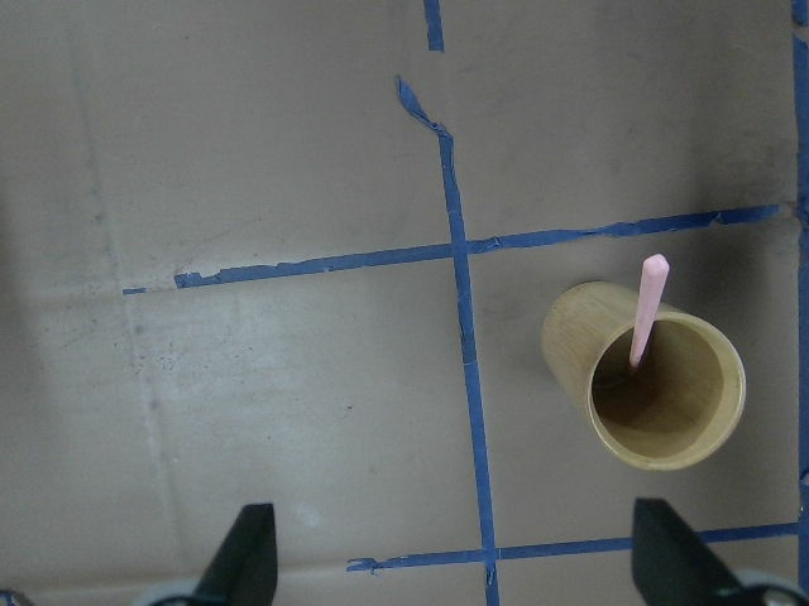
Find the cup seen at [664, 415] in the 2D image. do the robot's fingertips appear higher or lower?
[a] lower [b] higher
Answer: a
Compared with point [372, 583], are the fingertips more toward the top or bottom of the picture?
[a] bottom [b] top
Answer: b
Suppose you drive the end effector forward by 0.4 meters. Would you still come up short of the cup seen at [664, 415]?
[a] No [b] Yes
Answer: a
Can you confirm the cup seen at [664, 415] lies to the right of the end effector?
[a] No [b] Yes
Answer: b
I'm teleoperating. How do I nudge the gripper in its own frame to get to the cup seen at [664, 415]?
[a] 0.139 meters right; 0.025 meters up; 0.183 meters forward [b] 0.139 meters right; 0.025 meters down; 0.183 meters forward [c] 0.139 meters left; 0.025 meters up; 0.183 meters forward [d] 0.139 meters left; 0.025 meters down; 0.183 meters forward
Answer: b
